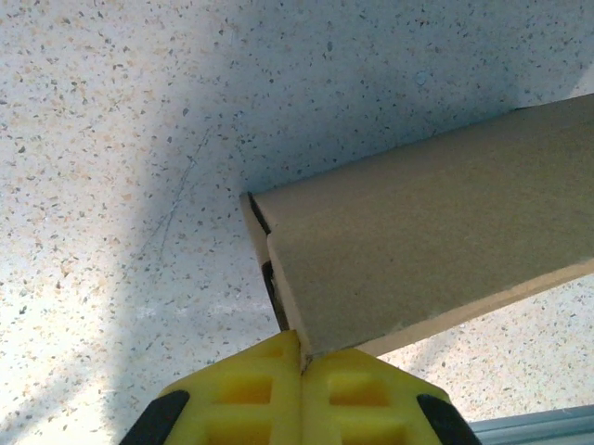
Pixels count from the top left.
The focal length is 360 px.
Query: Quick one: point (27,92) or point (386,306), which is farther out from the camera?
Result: Point (27,92).
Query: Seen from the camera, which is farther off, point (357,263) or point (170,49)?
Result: Point (170,49).
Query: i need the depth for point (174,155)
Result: 216 mm.
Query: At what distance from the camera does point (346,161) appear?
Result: 238 mm.
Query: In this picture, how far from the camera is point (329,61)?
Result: 220 mm.
